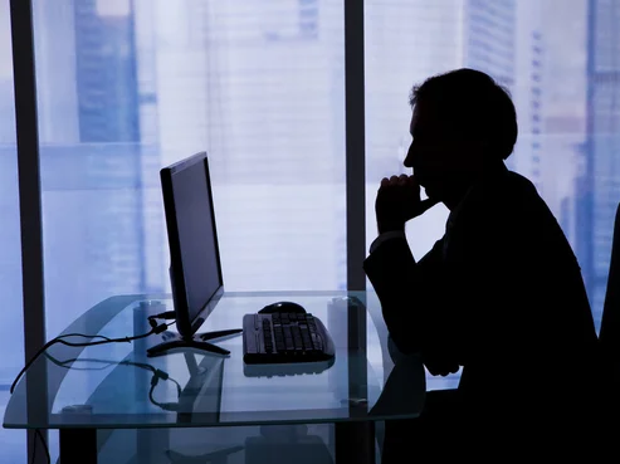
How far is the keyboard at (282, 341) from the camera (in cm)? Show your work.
Opposite edges: (242, 340), (332, 340)
Real size ≈ 17.9 cm
Size in pixels = 332 − 242 = 90 px
Focal length ≈ 1900 px
Depth = focal length × real size ÷ size in pixels = 1900 × 17.9 ÷ 90 = 377.9 cm
